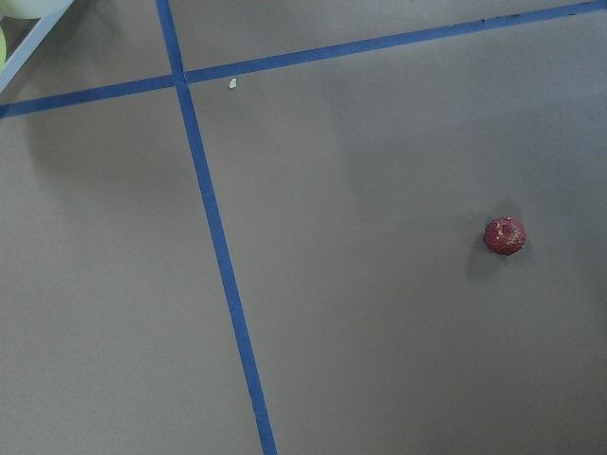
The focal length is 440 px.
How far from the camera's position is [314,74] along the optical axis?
1.178 ft

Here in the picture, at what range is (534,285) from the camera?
0.370 m

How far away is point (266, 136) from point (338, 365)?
0.614 ft

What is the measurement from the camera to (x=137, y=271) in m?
0.326

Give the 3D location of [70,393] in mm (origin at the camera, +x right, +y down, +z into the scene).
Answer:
(-166, 116, 312)

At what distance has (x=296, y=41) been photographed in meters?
0.359

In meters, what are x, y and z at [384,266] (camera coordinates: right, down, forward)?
(0.065, 0.029, 0.353)

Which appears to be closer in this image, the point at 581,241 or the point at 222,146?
the point at 222,146

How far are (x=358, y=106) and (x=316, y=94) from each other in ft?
0.120

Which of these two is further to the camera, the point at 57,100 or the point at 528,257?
the point at 528,257

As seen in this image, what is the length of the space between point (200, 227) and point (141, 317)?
0.078 m

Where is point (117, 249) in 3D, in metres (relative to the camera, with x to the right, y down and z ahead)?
(-0.138, 0.015, 0.325)

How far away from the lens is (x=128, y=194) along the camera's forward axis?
12.99 inches

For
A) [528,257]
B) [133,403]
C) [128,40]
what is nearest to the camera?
[133,403]

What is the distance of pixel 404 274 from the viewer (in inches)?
13.99

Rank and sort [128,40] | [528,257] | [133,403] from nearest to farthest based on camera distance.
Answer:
[133,403]
[128,40]
[528,257]

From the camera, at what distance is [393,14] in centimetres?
37.4

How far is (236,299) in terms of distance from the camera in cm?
33.5

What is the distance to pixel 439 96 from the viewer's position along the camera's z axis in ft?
1.224

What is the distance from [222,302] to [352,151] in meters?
0.158

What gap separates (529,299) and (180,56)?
0.346 m

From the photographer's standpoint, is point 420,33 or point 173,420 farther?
point 420,33
